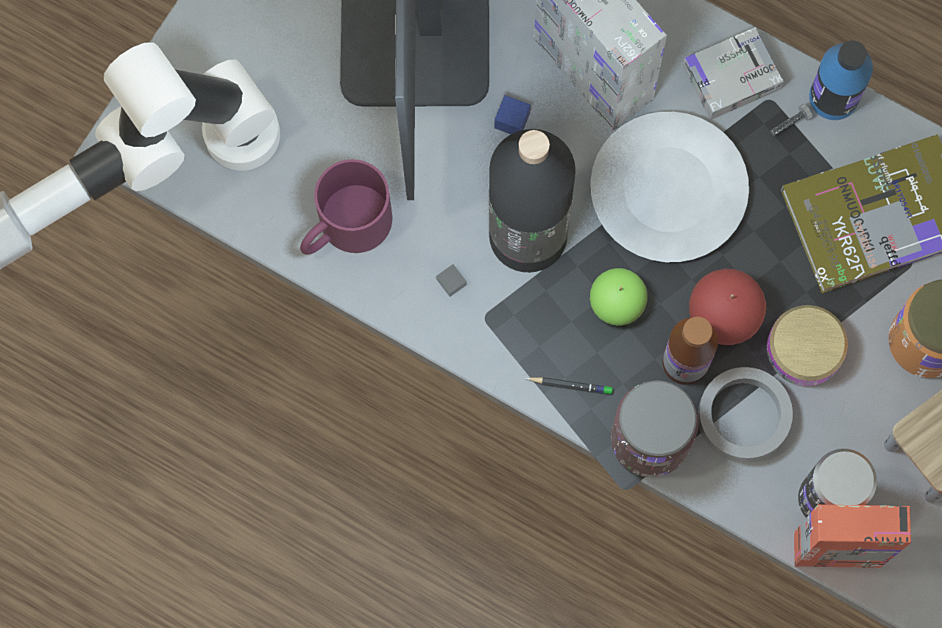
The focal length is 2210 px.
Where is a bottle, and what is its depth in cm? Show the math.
Pixel: (689, 351)
Endpoints: (668, 341), (712, 359)
Size in the image = √((712 − 668)² + (359 − 341)²) = 48 px
Actual size ≈ 5.0 cm
Distance from the camera = focal length × actual size / size in the image = 2210 × 5.0 / 48 = 230.2 cm
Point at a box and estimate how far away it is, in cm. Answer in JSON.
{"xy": [851, 535], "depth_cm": 221.0}
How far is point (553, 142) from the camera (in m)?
2.231
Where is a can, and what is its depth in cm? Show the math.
Pixel: (806, 345)
Endpoints: (789, 382), (825, 309)
Size in the image = √((825 − 789)² + (382 − 309)²) = 81 px
Actual size ≈ 9.0 cm
Distance from the camera = focal length × actual size / size in the image = 2210 × 9.0 / 81 = 245.6 cm
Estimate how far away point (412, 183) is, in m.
2.312
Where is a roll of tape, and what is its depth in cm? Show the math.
Pixel: (761, 382)
Endpoints: (723, 457), (766, 372)
Size in the image = √((766 − 723)² + (457 − 372)²) = 95 px
Actual size ≈ 10.5 cm
Distance from the camera = focal length × actual size / size in the image = 2210 × 10.5 / 95 = 244.3 cm
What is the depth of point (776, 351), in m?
2.407
